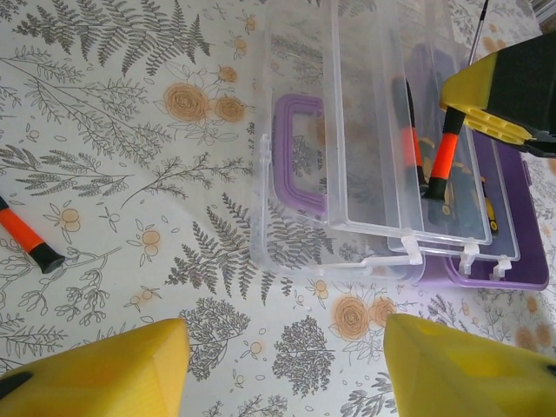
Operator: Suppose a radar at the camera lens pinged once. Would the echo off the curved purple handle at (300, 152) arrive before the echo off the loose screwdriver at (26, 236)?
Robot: no
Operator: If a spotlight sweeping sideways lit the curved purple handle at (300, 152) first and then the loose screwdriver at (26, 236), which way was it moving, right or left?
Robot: left
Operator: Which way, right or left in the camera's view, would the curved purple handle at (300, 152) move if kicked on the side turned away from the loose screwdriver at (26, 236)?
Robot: left
